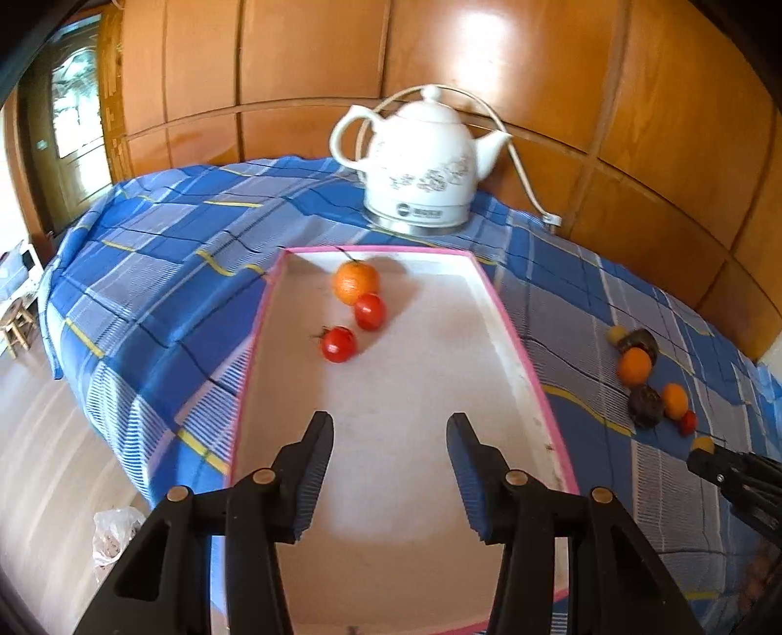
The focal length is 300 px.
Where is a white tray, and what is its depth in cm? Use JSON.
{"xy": [389, 556], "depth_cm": 13.0}
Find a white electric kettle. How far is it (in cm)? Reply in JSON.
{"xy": [424, 166], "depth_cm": 30.2}
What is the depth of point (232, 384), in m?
0.196
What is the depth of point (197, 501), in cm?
6.4
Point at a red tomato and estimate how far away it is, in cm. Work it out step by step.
Position in the image: (367, 309)
Edge pixels: (370, 293), (370, 330)
Apparent size = 330 − 293 = 37 px
Physical size ≈ 2.8 cm
Distance from the camera = focal length × physical size / apparent size = 300 × 2.8 / 37 = 22.7 cm
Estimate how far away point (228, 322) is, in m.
0.220
